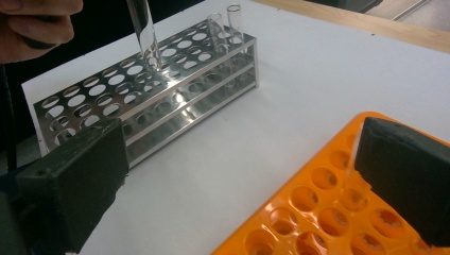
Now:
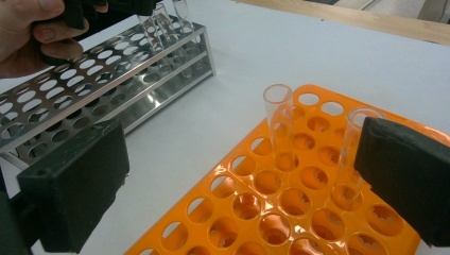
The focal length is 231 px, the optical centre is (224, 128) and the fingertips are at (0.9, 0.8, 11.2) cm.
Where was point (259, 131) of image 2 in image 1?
[320, 160]
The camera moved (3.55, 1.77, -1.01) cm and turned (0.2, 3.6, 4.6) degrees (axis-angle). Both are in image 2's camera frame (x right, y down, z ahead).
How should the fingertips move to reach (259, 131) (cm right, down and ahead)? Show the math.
Match in image 1: (320, 160)
Lens distortion: small
Corrected for the turn = (320, 160) rotated by (-0.2, -3.6, -4.6) degrees = (306, 153)
Disparity in x = 306 - 259 = 47 px
Pixels from centre = 306 - 224 = 82 px
Depth = (focal length · move right - pixels from centre · move ahead) / disparity = (231 · 3.55 - 82 · (-1.01)) / 47 = (820.05 - (-82.82)) / 47 = 902.87 / 47 = 19.2 cm
Right of the camera = (x - centre x) · depth / focal length = (259 - 224) · 19.2 / 231 = 2.9 cm
Down from the camera = (y - centre y) · depth / focal length = (131 - 128) · 19.2 / 231 = 0.2 cm
From the fingertips = (right, down, depth) - fingertips = (2.9, 0.2, 19.2) - (0.9, 0.8, 11.2) = (2.0, -0.6, 8.0) cm
Between the fingers? no
